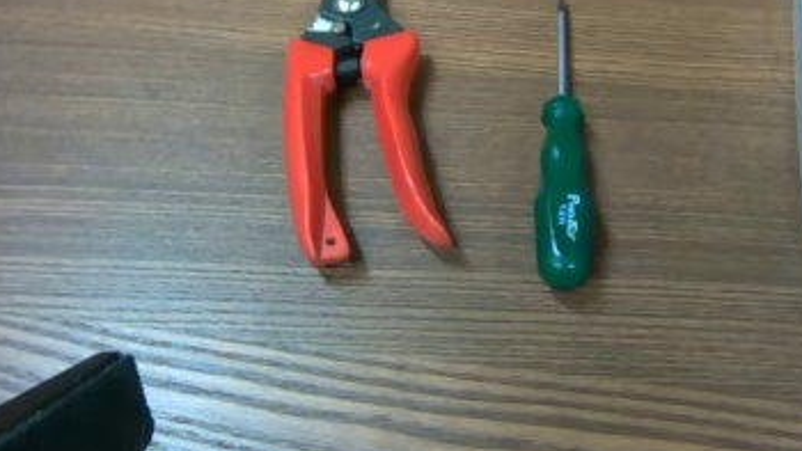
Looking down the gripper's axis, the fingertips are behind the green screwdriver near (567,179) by 0.137 meters.
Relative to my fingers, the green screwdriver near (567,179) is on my right.
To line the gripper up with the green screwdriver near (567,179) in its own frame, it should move 0.021 meters to the right and 0.049 meters down.
